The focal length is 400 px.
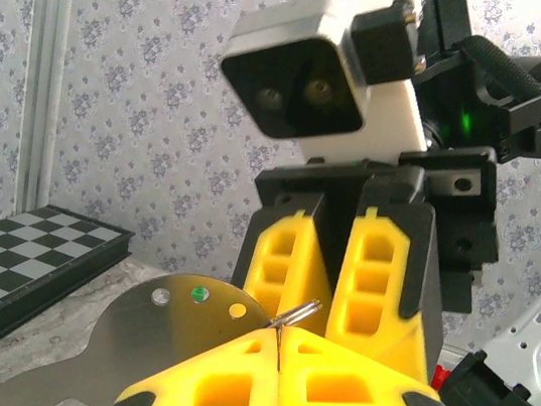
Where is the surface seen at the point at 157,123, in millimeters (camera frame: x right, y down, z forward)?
(-206, -145, 721)

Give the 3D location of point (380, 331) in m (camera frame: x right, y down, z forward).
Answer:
(0.030, 0.035, 0.107)

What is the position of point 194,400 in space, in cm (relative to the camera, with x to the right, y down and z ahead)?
(-1.3, 3.4, 6.8)

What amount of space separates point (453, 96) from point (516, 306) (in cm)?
59.9

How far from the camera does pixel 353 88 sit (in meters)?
0.12

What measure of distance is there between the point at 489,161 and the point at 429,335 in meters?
0.07

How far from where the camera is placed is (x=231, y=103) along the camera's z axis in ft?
2.26

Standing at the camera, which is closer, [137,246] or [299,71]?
[299,71]

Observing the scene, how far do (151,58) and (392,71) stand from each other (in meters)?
0.66

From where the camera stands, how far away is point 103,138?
0.75 m

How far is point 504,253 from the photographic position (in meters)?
0.66

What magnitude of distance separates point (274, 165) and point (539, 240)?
45.9cm

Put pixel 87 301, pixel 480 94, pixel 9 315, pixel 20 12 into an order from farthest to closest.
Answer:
pixel 20 12, pixel 87 301, pixel 9 315, pixel 480 94

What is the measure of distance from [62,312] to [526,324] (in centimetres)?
54.0

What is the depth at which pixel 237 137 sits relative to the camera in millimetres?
701

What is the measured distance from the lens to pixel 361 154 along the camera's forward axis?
0.17 m

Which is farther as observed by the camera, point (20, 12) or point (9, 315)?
point (20, 12)

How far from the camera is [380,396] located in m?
0.06

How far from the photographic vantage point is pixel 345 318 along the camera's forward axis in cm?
11.3

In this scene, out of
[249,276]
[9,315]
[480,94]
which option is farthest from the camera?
[9,315]

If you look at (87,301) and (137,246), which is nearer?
(87,301)

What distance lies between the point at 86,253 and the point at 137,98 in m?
0.29

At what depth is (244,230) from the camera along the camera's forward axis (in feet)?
2.42
